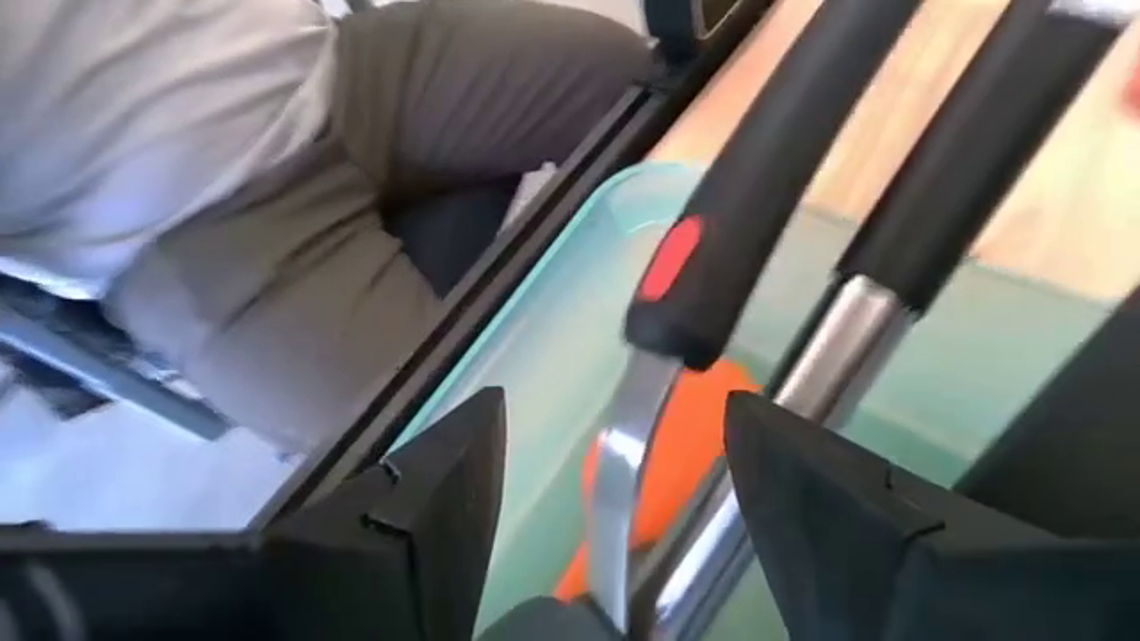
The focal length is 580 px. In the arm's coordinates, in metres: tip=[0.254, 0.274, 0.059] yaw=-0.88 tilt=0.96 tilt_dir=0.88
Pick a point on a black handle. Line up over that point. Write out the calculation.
Black handle: pixel (699, 282)
Going straight down, the gripper lands at: (622, 417)
Gap right in the image ~ 0.018 m
Gap up in the image ~ 0.017 m
Image right, in the arm's axes = (cos(yaw), sin(yaw)) = (cos(-0.88), sin(-0.88)) = (0.637, -0.771)
Image up, in the arm's axes = (-sin(yaw), cos(yaw)) = (0.771, 0.637)
Move = gap right * image right + gap up * image up = 0.018 * (0.637, -0.771) + 0.017 * (0.771, 0.637) = (0.025, -0.003) m
Goal = tip + move = (0.254, 0.274) + (0.025, -0.003) = (0.279, 0.271) m
Length of the move = sqrt(0.025**2 + (-0.003)**2) = 0.025 m
Already lined up (within 0.02 m)? 0.025 >= 0.02, so no
